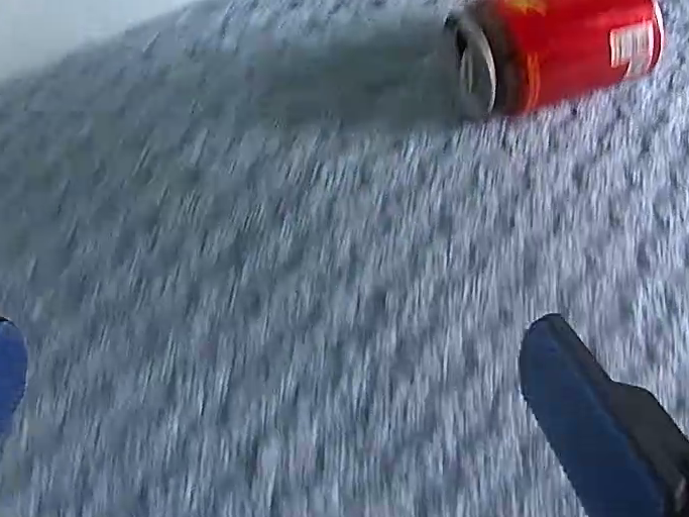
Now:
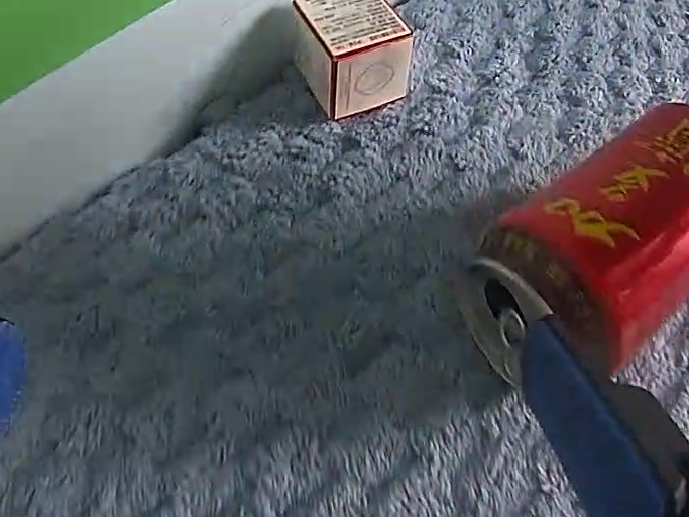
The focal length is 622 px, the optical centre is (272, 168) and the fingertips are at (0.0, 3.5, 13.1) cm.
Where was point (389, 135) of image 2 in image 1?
out of view
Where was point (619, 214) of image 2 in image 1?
[540, 3]
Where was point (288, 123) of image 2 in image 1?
out of view
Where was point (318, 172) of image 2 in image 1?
[377, 0]
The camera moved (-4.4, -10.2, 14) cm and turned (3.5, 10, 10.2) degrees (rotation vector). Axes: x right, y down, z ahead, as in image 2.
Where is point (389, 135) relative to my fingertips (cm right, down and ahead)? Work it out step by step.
Match in image 1: out of view, so can't triangulate
Estimated depth ≈ 32.6 cm
Right of the camera = (x - centre x) * depth / focal length = (389 - 272) * 32.6 / 622 = 6.1 cm
Down from the camera = (y - centre y) * depth / focal length = (135 - 168) * 32.6 / 622 = -1.7 cm
Offset = (right, down, depth) - fingertips = (6.1, -1.7, 32.6) - (0.0, 3.5, 13.1) = (6.1, -5.2, 19.5) cm
Would closing now pinch that exact spot? no
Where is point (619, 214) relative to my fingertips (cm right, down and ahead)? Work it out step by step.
Match in image 1: (540, 3)
Lens distortion: significant, but it mostly cancels in the depth
Without the rotation = (540, 3) rotated by (-3.5, -10, -10.2) degrees = (389, 18)
Parallax in x = 389 - 619 = -230 px
Pixels from centre = 389 - 272 = 117 px
Depth = (focal length * move right - pixels from centre * move ahead) / parallax = (622 * (-4.4) - 117 * 14) / (-230) = (-2736.8 - 1638) / (-230) = -4374.8 / (-230) = 19.0 cm
Right of the camera ≈ 12.0 cm
Down from the camera ≈ 1.6 cm
Offset = (right, down, depth) - fingertips = (12.0, 1.6, 19.0) - (0.0, 3.5, 13.1) = (12.0, -1.9, 5.9) cm
Would closing now pinch that exact spot? no
